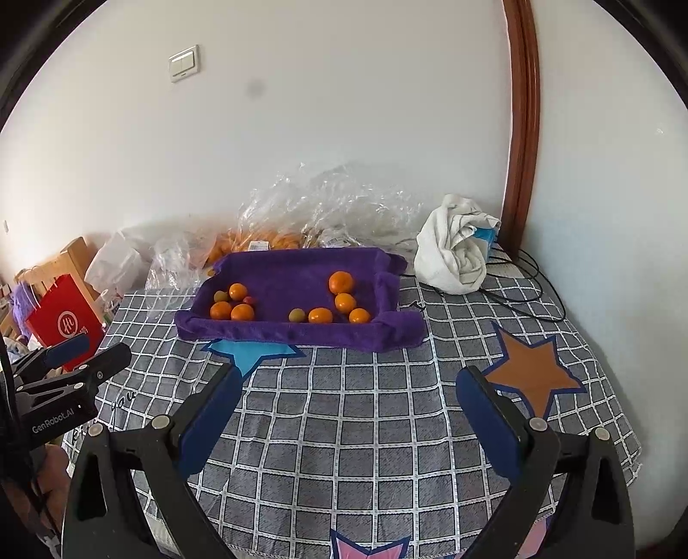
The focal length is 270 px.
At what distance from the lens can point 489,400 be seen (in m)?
0.081

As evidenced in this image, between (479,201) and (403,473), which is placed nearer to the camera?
(403,473)

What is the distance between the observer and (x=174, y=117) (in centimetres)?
45.0

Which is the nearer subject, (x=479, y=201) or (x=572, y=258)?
(x=572, y=258)

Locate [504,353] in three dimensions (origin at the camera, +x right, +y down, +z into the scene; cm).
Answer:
(22.7, 8.8, 33.2)

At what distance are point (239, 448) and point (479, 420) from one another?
285 mm

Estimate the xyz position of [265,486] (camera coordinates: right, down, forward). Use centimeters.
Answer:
(-9.1, 20.9, 22.0)

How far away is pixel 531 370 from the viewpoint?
302mm

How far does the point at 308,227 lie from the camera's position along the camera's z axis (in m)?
0.587

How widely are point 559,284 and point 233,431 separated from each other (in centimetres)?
66.8

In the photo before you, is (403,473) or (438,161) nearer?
(403,473)

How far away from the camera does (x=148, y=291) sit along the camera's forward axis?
0.478 metres

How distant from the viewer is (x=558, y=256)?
45.1 centimetres

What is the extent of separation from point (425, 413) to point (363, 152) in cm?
53.5

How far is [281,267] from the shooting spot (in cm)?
53.0

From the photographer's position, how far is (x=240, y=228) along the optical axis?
585 millimetres

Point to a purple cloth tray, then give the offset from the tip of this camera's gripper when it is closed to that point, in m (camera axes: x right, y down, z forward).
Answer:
(301, 331), offset (-0.069, 0.019, 0.241)

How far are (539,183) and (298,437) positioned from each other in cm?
70.3
